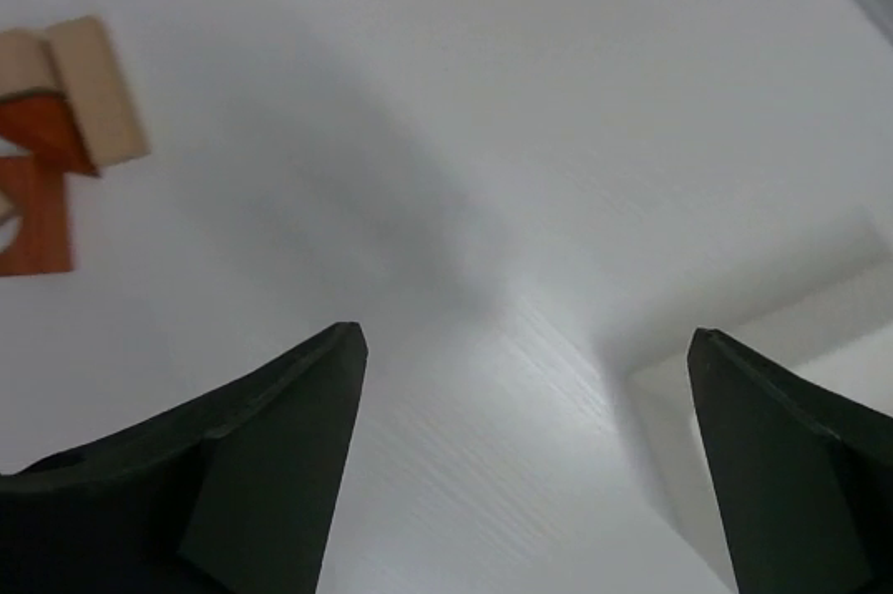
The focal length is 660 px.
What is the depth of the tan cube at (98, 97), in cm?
34.8
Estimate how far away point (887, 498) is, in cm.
7.0
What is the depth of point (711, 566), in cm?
38.1
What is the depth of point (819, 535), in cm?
8.6
